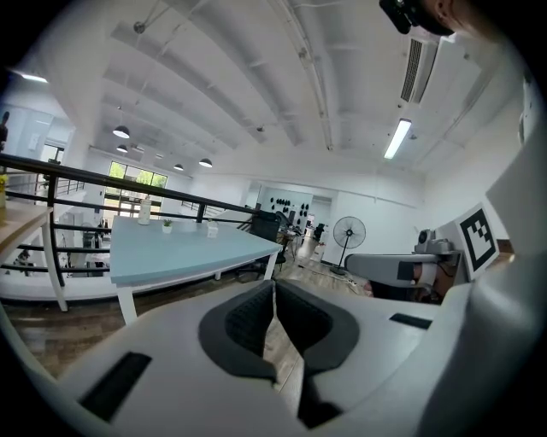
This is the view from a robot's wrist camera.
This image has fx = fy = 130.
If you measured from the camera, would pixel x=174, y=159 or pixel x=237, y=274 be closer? Pixel x=237, y=274.
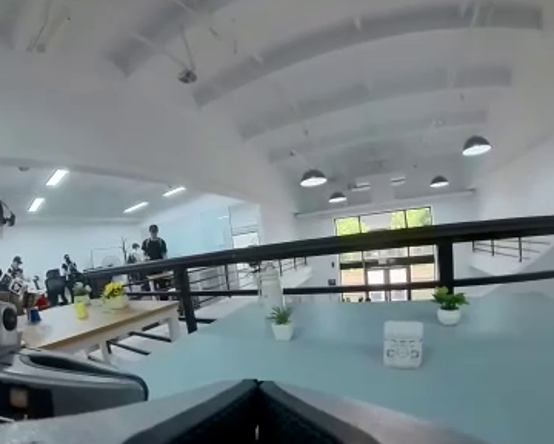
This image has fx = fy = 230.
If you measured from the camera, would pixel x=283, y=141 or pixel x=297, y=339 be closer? Pixel x=297, y=339.
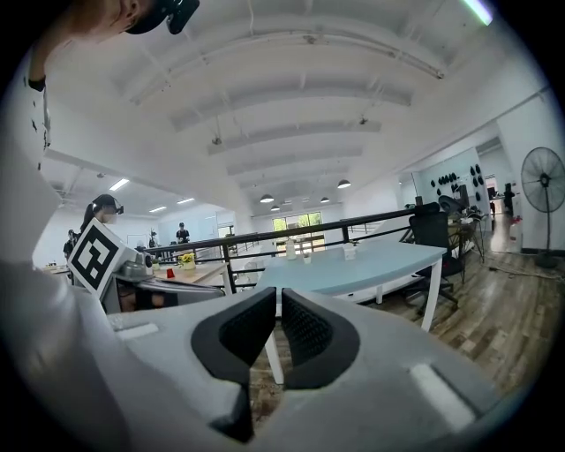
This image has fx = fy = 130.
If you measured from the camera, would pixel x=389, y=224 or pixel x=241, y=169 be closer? Pixel x=389, y=224.
